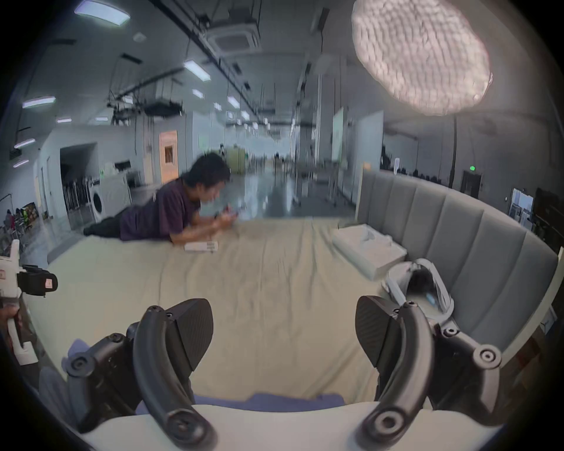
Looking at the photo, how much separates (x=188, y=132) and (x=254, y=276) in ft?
24.740

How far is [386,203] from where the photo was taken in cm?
72.0

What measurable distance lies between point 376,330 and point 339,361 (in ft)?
1.086

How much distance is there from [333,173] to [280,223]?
265.9 centimetres

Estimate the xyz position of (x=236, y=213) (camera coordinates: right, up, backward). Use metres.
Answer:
(-0.245, 0.064, -0.877)

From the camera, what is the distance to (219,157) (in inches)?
29.55

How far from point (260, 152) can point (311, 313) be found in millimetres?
6969

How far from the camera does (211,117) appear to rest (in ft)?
18.632

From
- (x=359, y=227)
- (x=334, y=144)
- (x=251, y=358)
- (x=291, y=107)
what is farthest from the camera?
(x=291, y=107)

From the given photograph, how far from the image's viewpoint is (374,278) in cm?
52.1

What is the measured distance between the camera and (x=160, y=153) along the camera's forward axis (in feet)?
18.520

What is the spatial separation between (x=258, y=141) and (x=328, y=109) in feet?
10.104

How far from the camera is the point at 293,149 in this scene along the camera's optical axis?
645.5cm

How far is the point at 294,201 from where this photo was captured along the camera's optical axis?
3.371m

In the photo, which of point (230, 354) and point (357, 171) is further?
point (357, 171)

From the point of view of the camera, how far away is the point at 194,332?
0.210 ft

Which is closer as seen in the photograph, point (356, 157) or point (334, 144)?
point (356, 157)

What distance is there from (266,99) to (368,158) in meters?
5.576

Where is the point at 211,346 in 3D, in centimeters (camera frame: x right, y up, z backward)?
(-16.3, -27.7, -29.8)

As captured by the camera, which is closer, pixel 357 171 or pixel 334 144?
pixel 357 171

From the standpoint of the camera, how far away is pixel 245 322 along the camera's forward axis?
1.231 feet

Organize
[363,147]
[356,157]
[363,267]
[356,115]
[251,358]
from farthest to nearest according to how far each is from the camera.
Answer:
1. [356,115]
2. [356,157]
3. [363,147]
4. [363,267]
5. [251,358]

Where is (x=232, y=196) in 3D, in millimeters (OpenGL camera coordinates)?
(-1168, 685, -3819)
